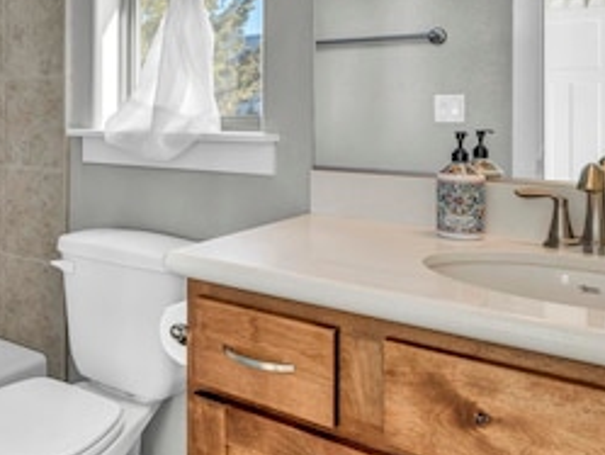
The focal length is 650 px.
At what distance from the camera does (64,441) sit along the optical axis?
1333 mm

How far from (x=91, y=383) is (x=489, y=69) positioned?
1.26 m

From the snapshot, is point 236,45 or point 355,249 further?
point 236,45

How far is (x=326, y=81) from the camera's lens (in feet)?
4.87

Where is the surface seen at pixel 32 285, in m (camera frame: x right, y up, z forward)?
(-0.87, -0.19, 2.01)

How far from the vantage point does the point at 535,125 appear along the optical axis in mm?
1322

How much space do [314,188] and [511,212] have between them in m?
0.40

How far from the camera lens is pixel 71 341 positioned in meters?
1.72

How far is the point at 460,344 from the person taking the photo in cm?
88

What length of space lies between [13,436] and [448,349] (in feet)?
3.05

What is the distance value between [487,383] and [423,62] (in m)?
0.73

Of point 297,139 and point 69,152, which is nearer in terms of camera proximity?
point 297,139

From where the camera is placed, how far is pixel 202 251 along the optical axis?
1.06 m

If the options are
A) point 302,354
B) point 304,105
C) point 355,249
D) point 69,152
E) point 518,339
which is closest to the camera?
point 518,339

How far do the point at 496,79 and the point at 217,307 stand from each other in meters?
0.70

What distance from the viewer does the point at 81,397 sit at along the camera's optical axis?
1532 millimetres

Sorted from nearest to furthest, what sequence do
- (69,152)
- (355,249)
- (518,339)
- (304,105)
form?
1. (518,339)
2. (355,249)
3. (304,105)
4. (69,152)

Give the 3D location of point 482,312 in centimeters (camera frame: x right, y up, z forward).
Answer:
(19, -9, 85)

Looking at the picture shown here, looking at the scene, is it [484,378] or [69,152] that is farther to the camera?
[69,152]

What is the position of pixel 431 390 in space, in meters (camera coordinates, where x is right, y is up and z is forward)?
(0.14, -0.19, 0.90)

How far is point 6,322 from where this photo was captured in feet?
6.86

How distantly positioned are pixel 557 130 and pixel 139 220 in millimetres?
1042

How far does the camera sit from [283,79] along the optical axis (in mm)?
1555
